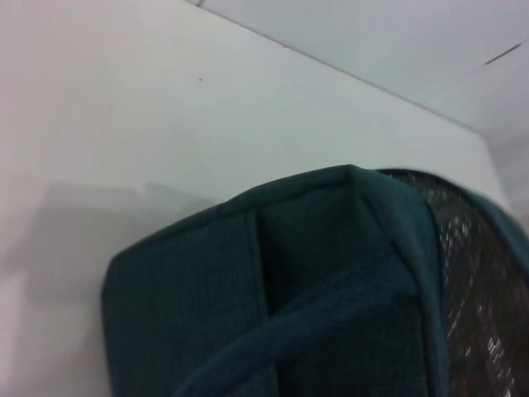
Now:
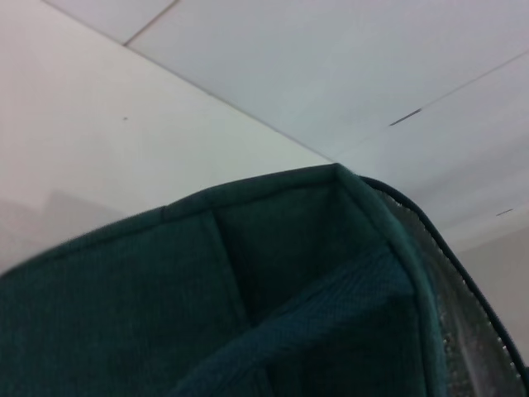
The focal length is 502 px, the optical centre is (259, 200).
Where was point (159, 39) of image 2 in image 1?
out of view
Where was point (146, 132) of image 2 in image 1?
[221, 91]
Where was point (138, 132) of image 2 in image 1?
[213, 92]
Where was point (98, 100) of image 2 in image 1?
[174, 63]
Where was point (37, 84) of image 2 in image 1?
[118, 53]
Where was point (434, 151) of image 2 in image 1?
out of view
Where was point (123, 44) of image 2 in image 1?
[197, 4]
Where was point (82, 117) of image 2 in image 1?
[160, 81]
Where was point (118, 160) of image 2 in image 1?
[195, 120]
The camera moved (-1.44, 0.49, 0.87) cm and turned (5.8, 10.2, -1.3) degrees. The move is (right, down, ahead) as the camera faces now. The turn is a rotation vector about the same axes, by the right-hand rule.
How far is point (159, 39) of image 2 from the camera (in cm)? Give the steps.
Same point in image 1: out of view, so can't triangulate
Depth by eye ≈ 44.3 cm
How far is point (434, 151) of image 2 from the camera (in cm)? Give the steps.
Same point in image 1: out of view, so can't triangulate
Depth by eye ≈ 79.6 cm
